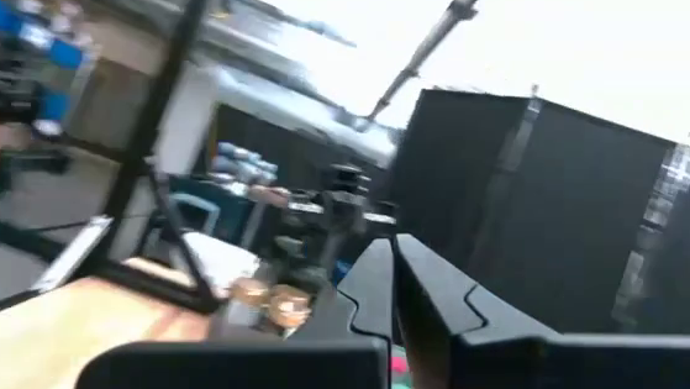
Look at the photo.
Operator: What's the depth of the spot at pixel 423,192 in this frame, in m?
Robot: 1.545 m
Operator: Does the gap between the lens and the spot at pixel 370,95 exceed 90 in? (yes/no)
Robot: yes
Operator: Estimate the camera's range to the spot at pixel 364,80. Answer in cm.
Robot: 391.5 cm
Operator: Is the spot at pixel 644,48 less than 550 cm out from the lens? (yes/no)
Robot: yes
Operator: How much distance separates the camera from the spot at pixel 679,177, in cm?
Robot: 143.6 cm
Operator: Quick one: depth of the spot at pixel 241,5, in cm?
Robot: 372.3 cm
